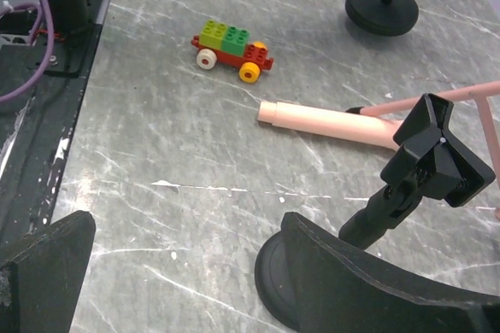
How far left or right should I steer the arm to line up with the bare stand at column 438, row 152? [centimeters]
right 13.6 cm

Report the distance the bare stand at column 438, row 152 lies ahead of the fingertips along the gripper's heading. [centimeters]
5.8 cm

